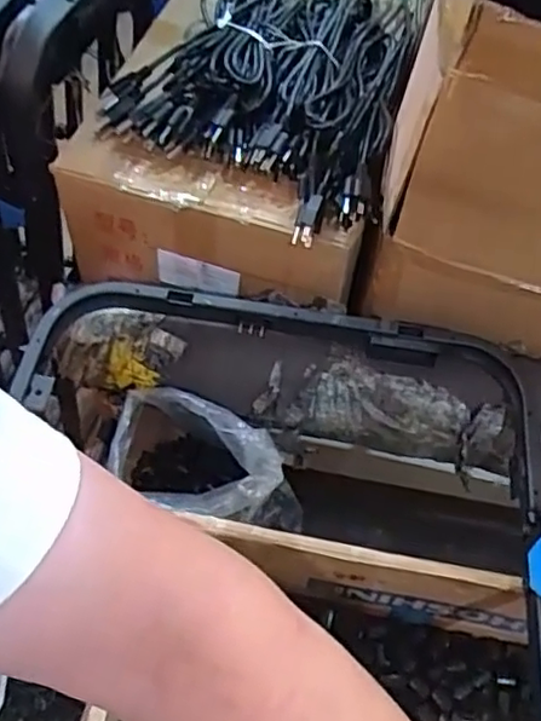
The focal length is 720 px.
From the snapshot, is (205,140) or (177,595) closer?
(177,595)

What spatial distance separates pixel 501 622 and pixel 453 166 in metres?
0.45

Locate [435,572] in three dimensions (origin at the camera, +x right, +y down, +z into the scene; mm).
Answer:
(148, 190, 654)

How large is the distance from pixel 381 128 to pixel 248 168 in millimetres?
154

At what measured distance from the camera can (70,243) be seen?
89.3cm

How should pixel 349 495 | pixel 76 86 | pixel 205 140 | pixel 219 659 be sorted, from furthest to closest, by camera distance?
pixel 76 86, pixel 349 495, pixel 205 140, pixel 219 659

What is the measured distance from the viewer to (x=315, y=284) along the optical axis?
2.641 feet

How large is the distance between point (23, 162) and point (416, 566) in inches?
23.35

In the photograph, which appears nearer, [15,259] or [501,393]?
[501,393]

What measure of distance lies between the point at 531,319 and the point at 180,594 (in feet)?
1.76

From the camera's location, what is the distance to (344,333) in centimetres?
73.8

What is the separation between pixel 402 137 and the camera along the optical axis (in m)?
0.76

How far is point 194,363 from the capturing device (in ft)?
2.54

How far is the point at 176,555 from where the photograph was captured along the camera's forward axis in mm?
338

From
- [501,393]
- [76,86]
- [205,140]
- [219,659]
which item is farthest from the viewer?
[76,86]

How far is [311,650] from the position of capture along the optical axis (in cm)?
34.4

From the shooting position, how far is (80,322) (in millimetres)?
768

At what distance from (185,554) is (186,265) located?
1.816 feet

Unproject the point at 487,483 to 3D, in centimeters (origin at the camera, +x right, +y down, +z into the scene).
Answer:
(32.9, 18.6, 109.7)

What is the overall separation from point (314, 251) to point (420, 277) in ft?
0.37

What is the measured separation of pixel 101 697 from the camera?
336 mm

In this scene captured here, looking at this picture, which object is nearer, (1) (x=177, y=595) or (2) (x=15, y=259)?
(1) (x=177, y=595)

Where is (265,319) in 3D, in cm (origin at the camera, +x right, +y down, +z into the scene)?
(-0.5, -4.2, 74.3)
